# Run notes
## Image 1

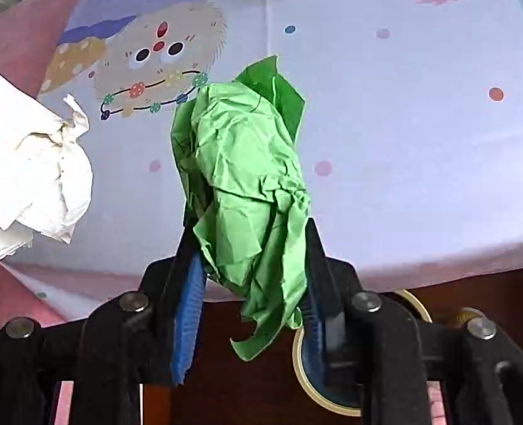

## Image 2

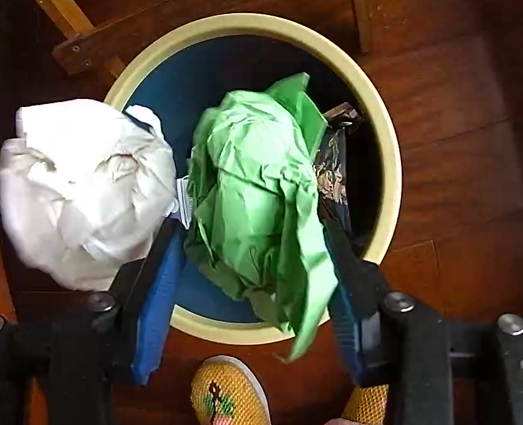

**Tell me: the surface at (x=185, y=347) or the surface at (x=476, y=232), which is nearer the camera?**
the surface at (x=476, y=232)

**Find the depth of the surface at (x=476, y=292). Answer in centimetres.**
46 centimetres

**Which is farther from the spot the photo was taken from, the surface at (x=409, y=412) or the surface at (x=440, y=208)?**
the surface at (x=440, y=208)

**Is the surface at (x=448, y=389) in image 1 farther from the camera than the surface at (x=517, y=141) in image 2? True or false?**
false

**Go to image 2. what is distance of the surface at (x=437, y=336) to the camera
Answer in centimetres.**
7 centimetres

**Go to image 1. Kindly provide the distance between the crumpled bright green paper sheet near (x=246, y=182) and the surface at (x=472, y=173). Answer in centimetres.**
21 centimetres

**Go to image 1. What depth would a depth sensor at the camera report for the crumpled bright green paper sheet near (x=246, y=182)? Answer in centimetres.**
10 centimetres

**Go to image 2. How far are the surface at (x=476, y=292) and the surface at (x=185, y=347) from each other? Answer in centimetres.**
44 centimetres

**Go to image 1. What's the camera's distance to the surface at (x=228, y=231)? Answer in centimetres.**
10 centimetres

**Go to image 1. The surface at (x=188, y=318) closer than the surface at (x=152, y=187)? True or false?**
true

